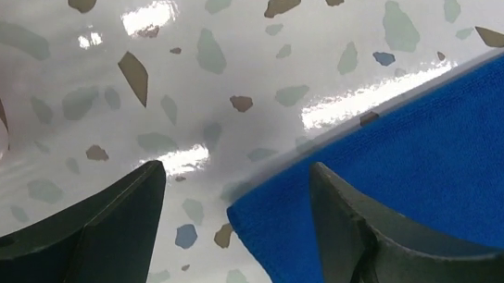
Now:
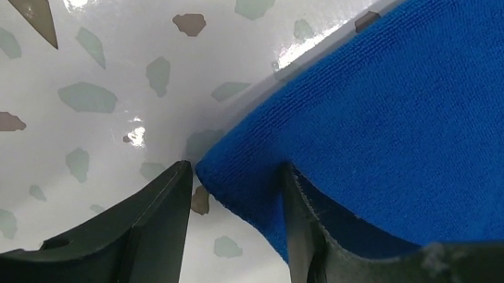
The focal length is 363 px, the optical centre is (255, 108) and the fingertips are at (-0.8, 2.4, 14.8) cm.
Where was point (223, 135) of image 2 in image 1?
[252, 188]
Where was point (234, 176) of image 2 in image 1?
[256, 222]
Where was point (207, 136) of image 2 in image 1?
[239, 186]
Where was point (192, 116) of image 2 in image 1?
[230, 170]
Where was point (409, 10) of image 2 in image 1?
[398, 117]
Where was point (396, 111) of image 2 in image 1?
[384, 188]
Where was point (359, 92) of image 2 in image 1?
[358, 171]
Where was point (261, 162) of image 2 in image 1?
[279, 214]
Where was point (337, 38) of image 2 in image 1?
[345, 128]
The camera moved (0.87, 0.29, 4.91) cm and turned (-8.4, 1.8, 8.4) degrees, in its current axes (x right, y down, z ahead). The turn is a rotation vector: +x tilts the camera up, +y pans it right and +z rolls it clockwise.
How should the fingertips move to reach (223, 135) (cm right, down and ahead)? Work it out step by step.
Same point in image 1: (252, 188)
Lens distortion: small
Without the rotation = (252, 188) rotated by (8.4, -1.8, -8.4) degrees = (248, 134)
Disparity in x = 248 - 223 = 25 px
Pixels from centre = 248 - 255 = -7 px
Depth = (focal length * move right - pixels from centre * move ahead) / disparity = (363 * 0.87 - (-7) * 4.91) / 25 = (315.81 - (-34.37)) / 25 = 350.18 / 25 = 14.0 cm
Right of the camera = (x - centre x) * depth / focal length = (223 - 255) * 14.0 / 363 = -1.2 cm
Down from the camera = (y - centre y) * depth / focal length = (135 - 108) * 14.0 / 363 = 1.0 cm
From the fingertips = (right, down, depth) - fingertips = (-1.2, 1.0, 14.0) - (-0.8, 2.4, 14.8) = (-0.4, -1.4, -0.8) cm
If I closed now, would that point be between the fingertips? maybe
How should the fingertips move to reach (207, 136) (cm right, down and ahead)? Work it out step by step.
Same point in image 1: (239, 186)
Lens distortion: small
Without the rotation = (239, 186) rotated by (8.4, -1.8, -8.4) degrees = (236, 134)
Disparity in x = 236 - 207 = 29 px
Pixels from centre = 236 - 255 = -19 px
Depth = (focal length * move right - pixels from centre * move ahead) / disparity = (363 * 0.87 - (-19) * 4.91) / 29 = (315.81 - (-93.29)) / 29 = 409.1 / 29 = 14.1 cm
Right of the camera = (x - centre x) * depth / focal length = (207 - 255) * 14.1 / 363 = -1.9 cm
Down from the camera = (y - centre y) * depth / focal length = (136 - 108) * 14.1 / 363 = 1.1 cm
From the fingertips = (right, down, depth) - fingertips = (-1.9, 1.1, 14.1) - (-0.8, 2.4, 14.8) = (-1.1, -1.3, -0.7) cm
If I closed now, would that point be between the fingertips? maybe
